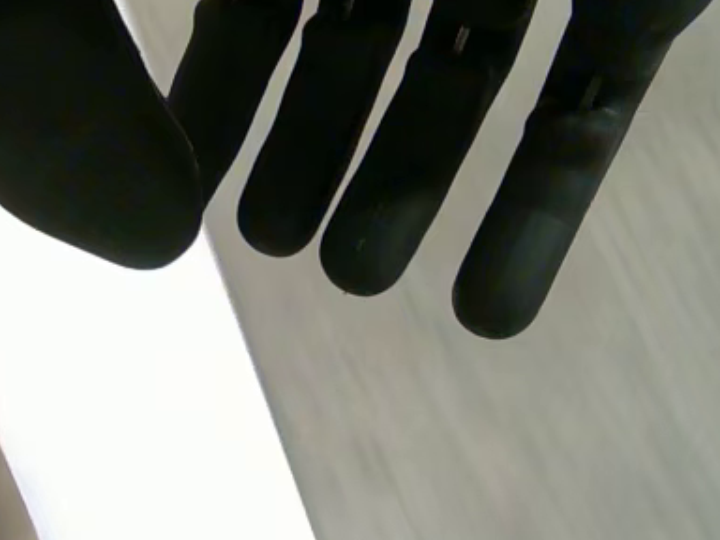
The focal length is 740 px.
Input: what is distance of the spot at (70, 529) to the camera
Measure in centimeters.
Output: The spot at (70, 529) sits about 32.0 cm away.
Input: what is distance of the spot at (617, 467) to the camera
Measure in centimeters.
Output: The spot at (617, 467) sits about 57.6 cm away.
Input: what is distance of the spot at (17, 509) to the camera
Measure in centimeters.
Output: The spot at (17, 509) sits about 29.4 cm away.
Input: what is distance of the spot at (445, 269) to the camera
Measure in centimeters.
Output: The spot at (445, 269) sits about 64.5 cm away.
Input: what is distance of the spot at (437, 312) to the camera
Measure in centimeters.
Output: The spot at (437, 312) sits about 63.9 cm away.
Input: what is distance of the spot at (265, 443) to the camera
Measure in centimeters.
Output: The spot at (265, 443) sits about 60.3 cm away.
